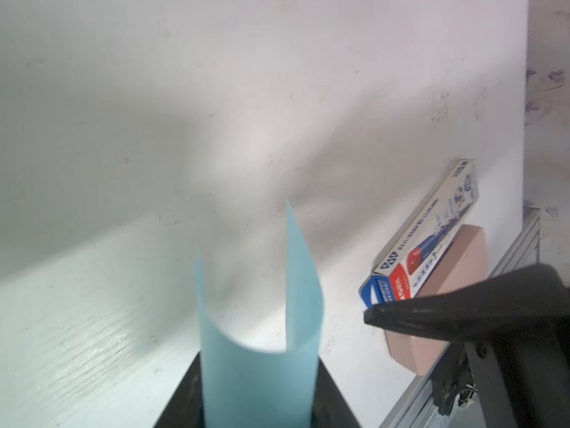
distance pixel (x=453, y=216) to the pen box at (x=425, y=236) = 5.7 centimeters
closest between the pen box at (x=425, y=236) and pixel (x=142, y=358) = pixel (x=142, y=358)
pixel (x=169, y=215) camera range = 14.2 centimeters
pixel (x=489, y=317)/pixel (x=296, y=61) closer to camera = pixel (x=489, y=317)
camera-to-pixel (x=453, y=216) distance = 32.3 centimeters
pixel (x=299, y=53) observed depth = 18.0 centimeters
